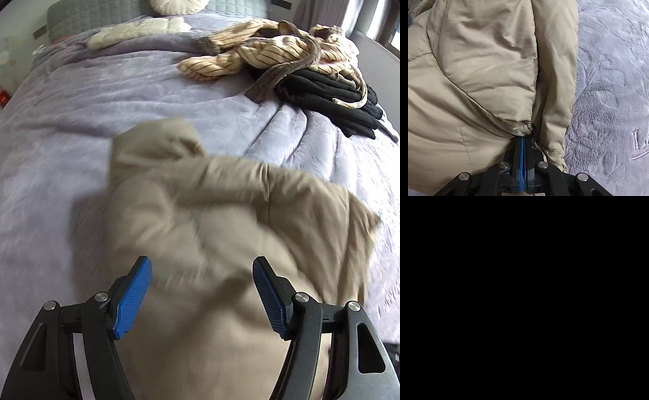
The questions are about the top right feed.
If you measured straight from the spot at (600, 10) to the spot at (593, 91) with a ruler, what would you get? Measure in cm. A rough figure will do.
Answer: 14 cm
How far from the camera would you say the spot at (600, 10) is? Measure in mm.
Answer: 146 mm
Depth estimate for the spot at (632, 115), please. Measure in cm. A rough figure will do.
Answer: 11 cm
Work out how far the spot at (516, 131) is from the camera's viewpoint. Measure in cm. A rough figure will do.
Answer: 9 cm
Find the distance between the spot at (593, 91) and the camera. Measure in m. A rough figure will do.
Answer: 0.12 m
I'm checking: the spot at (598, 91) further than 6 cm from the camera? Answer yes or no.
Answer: Yes
